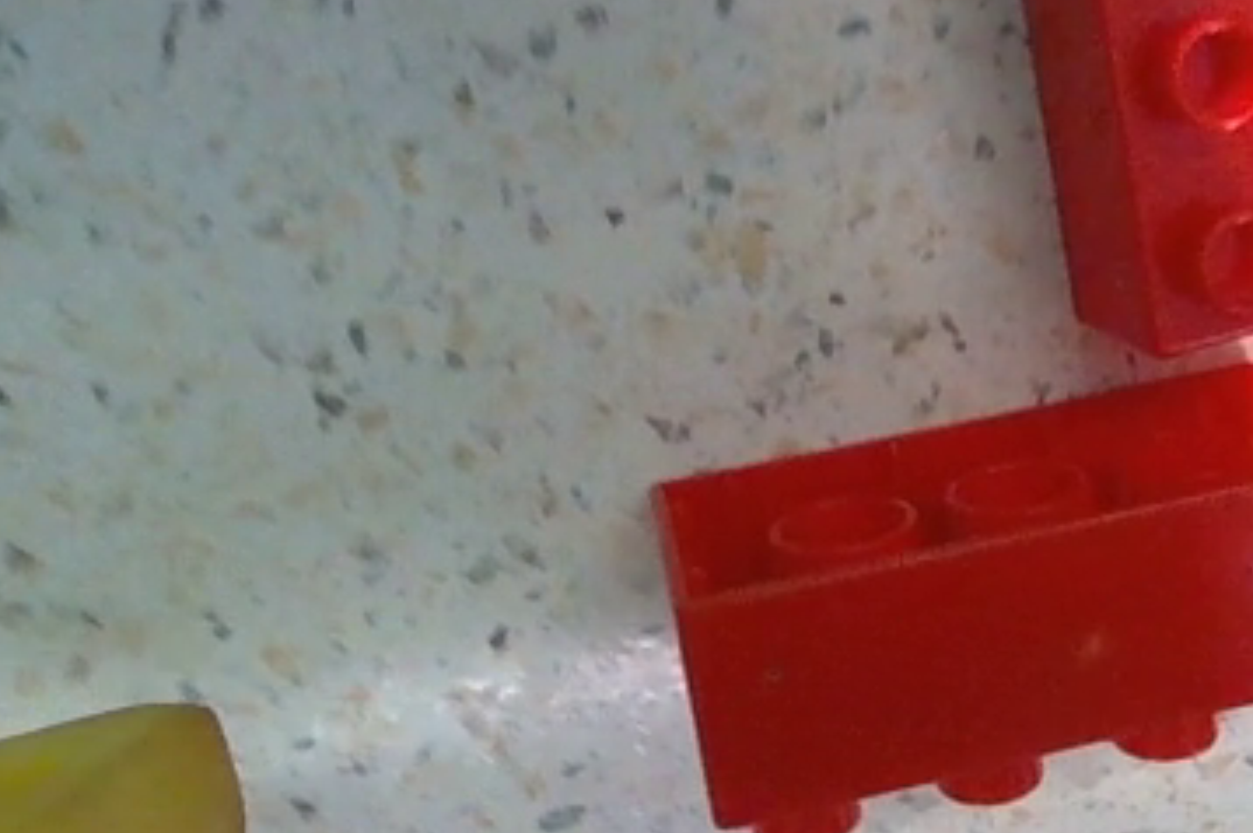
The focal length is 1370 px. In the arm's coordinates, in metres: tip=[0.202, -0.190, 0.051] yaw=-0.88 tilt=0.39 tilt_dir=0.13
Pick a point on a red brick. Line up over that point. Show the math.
Red brick: at (1048, 607)
Spot straight below the gripper: (802, 704)
Error right in the picture ≈ 0.019 m
Error up in the picture ≈ 0.008 m
Picture right, in the arm's axes = (cos(yaw), sin(yaw)) = (cos(-0.88), sin(-0.88)) = (0.637, -0.771)
Picture up, in the arm's axes = (-sin(yaw), cos(yaw)) = (0.771, 0.637)
Move = error right * picture right + error up * picture up = 0.019 * (0.637, -0.771) + 0.008 * (0.771, 0.637) = (0.018, -0.010) m
Target = tip + move = (0.202, -0.190) + (0.018, -0.010) = (0.220, -0.200) m
Length of the move = sqrt(0.018^2 + (-0.010)^2) = 0.021 m
Lined up to begin with (within 0.02 m)? 0.021 >= 0.02, so no
